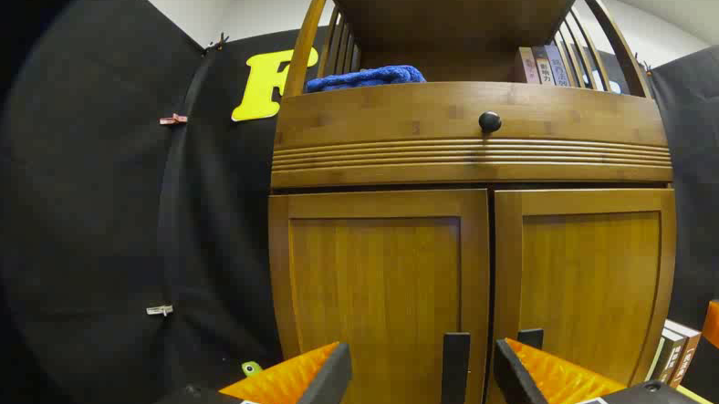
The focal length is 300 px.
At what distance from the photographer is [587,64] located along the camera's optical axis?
431mm

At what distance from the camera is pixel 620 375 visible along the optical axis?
0.717 feet

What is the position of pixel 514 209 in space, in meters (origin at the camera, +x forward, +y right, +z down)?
(0.308, 0.180, 0.009)

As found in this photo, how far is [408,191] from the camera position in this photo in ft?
1.142

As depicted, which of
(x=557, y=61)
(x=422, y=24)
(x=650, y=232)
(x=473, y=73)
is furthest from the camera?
(x=473, y=73)

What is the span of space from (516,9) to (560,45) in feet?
0.580

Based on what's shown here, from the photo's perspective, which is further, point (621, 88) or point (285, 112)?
point (621, 88)

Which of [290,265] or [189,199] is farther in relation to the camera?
[189,199]

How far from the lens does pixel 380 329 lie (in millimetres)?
348

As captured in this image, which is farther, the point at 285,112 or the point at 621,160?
the point at 285,112

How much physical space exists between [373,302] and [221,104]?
0.977 meters

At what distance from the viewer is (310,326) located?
372 millimetres

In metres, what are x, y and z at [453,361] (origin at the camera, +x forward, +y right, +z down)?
(0.281, 0.100, 0.213)

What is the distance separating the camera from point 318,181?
0.379 metres

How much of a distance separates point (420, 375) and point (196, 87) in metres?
1.270

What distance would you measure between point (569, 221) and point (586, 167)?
0.083 m

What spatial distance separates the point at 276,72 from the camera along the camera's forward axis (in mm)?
937

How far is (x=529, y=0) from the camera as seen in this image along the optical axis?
458mm

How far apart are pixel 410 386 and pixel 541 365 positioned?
1.046ft

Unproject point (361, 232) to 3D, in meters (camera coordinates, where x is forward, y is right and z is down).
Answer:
(0.362, 0.002, 0.042)

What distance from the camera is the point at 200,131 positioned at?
0.944 metres

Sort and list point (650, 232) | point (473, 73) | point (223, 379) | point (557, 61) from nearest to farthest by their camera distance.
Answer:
point (650, 232) < point (557, 61) < point (473, 73) < point (223, 379)

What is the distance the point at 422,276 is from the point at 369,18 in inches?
29.45
